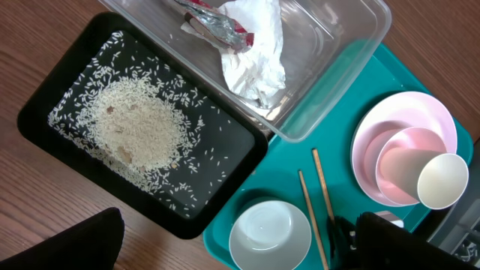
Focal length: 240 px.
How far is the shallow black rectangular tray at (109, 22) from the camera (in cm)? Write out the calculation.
Actual size: about 29.1 cm
Edge pixels: (57, 63), (228, 199)
Apparent size = sqrt((228 - 57)^2 + (199 - 63)^2) = 218 px
Distance from the camera = focal length * actual size / apparent size = 240 * 29.1 / 218 = 32.0 cm
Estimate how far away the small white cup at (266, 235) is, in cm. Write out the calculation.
Actual size: about 11.8 cm
Edge pixels: (230, 235), (310, 235)
Apparent size = 310 - 230 = 80 px
Distance from the camera = focal length * actual size / apparent size = 240 * 11.8 / 80 = 35.4 cm
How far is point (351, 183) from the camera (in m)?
0.402
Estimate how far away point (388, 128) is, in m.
0.384
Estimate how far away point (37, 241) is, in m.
0.345
